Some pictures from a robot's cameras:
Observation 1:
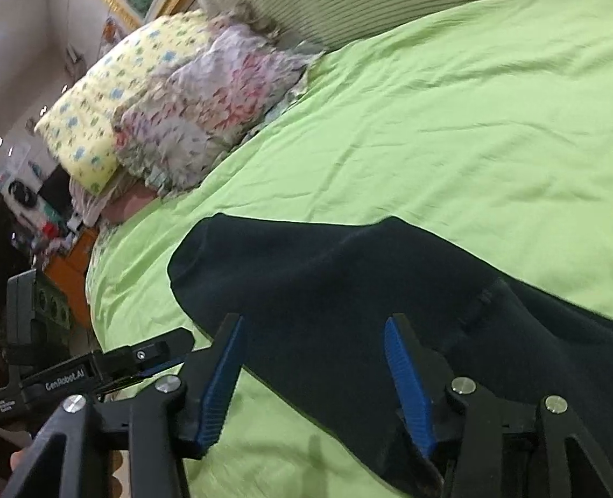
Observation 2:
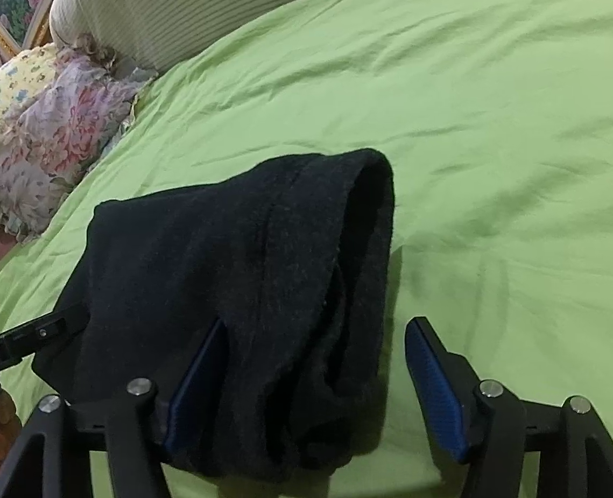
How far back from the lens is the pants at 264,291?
Around 10.3 centimeters.
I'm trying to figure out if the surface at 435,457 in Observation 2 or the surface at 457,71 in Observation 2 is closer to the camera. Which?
The surface at 435,457 in Observation 2 sits closer.
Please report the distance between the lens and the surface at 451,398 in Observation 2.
About 7.0 centimeters from the camera.
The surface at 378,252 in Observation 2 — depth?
Close to 11.3 centimeters.
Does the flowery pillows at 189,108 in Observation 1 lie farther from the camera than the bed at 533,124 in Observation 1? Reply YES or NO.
YES
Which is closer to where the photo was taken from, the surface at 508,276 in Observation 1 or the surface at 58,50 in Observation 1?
the surface at 508,276 in Observation 1
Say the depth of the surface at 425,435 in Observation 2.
Approximately 10.0 centimeters.
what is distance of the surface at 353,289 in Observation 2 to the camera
Estimated at 10.3 centimeters.
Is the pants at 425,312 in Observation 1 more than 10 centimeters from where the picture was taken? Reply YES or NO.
YES
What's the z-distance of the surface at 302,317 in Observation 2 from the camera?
Roughly 8.9 centimeters.
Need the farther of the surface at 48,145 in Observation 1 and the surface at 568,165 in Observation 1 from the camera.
The surface at 48,145 in Observation 1, I'd say.
